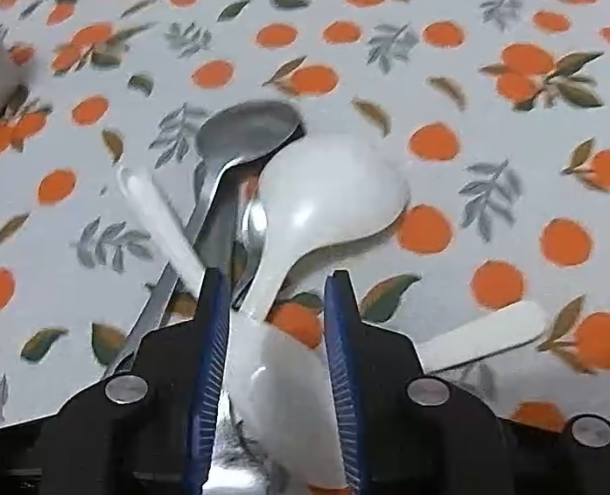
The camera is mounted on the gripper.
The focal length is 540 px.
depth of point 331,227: 18.3 centimeters
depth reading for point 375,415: 8.2 centimeters
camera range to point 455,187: 20.4 centimeters
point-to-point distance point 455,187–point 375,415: 14.0 centimeters
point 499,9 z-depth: 25.6 centimeters
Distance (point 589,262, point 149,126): 20.0 centimeters
